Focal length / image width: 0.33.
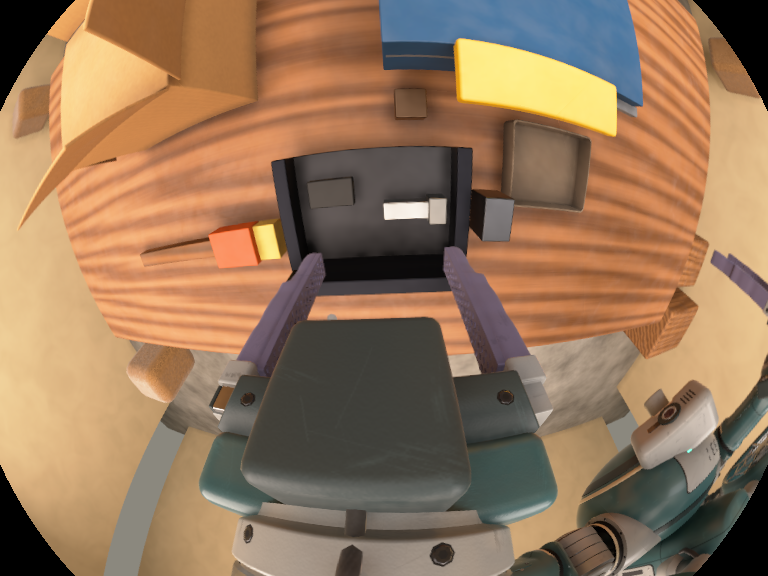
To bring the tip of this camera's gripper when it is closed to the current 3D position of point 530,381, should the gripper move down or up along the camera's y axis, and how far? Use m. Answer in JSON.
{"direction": "down", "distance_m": 0.048}

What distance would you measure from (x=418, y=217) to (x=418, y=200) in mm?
20

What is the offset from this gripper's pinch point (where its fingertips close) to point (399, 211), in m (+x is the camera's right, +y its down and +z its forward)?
(0.018, -0.070, 0.116)

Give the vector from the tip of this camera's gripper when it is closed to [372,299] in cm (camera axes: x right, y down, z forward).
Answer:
(-1.9, 3.7, 26.1)

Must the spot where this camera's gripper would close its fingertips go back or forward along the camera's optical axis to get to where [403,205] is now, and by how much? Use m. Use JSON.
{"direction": "forward", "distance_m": 0.112}

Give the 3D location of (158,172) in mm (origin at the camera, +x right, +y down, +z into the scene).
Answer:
(-404, -207, 295)

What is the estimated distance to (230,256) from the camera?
34.1cm

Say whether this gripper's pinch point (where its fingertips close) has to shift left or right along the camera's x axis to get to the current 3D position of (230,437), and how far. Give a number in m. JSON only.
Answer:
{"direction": "left", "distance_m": 0.037}

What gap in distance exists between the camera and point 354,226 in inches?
12.42

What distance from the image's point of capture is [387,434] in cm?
3.0

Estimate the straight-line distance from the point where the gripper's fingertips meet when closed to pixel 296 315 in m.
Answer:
0.07

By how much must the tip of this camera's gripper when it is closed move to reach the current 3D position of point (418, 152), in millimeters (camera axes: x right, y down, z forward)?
(40, -139, 97)

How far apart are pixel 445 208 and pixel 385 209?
69 mm

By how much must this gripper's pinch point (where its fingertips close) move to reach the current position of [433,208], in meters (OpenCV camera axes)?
(0.056, -0.071, 0.106)

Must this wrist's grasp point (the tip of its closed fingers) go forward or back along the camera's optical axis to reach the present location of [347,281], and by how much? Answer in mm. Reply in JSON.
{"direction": "forward", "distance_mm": 116}

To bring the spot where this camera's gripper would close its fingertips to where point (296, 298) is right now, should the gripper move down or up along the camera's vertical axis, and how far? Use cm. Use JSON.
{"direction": "down", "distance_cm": 2.3}

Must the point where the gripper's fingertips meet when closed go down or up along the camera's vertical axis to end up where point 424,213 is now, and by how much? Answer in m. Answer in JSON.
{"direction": "up", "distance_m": 0.068}

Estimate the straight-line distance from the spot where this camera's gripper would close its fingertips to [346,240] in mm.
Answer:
171

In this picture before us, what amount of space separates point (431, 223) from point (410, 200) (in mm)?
37

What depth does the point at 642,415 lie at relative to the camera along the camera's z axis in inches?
59.81
